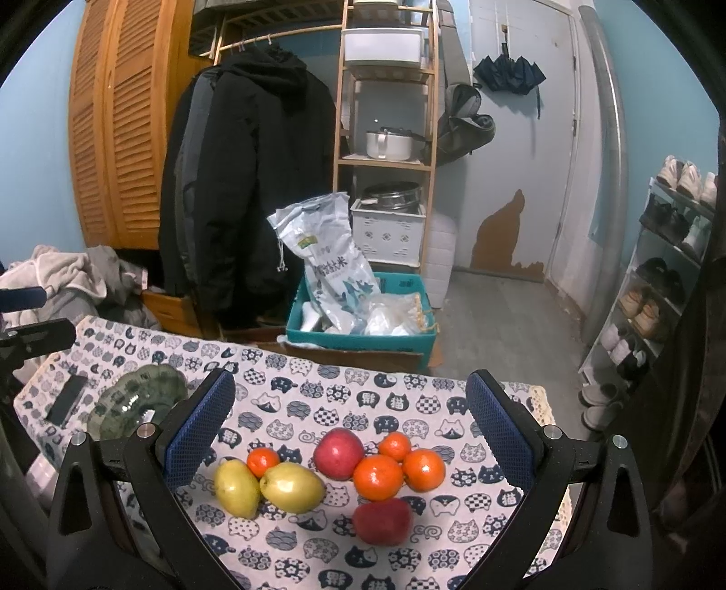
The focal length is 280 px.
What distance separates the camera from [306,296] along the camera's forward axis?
790mm

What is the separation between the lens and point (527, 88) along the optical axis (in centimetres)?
93.0

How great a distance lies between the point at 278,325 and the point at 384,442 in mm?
724

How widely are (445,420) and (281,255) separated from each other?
0.505 metres

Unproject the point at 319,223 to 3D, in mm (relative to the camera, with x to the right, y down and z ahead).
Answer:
(-79, -176, 685)

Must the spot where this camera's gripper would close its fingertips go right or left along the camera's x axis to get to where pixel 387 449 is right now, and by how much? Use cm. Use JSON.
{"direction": "right", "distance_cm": 5.0}

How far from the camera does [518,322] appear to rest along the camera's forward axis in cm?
123.1

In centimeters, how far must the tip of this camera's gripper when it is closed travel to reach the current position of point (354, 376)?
36.3

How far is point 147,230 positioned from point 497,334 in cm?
152.2

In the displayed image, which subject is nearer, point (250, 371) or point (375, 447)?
point (375, 447)

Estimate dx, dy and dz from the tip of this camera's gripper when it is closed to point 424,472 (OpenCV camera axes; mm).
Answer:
(92, 191, 167)

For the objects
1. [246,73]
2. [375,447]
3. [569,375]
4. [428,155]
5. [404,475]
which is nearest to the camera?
[404,475]

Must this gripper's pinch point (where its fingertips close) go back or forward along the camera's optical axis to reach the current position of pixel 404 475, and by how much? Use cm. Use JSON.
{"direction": "forward", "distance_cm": 18.1}

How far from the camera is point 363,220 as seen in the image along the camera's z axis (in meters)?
0.801

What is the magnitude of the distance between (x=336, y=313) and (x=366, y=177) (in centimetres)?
61.3

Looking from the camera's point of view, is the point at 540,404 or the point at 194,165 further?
the point at 194,165

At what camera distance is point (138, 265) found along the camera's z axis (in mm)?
980

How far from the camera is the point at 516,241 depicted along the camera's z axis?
151.4cm

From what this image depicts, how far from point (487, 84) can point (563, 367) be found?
147.6 centimetres

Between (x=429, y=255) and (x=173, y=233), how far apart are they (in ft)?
3.274

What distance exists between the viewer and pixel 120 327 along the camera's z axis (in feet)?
1.775

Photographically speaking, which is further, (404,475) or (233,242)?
(233,242)

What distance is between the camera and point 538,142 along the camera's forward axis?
1.171m

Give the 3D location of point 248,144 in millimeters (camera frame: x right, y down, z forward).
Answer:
(-258, -377, 601)

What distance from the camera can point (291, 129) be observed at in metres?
0.694

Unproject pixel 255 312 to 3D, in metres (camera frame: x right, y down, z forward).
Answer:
(-0.362, 0.071, 1.020)

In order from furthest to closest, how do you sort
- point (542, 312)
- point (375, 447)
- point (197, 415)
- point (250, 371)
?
point (542, 312) > point (250, 371) > point (375, 447) > point (197, 415)
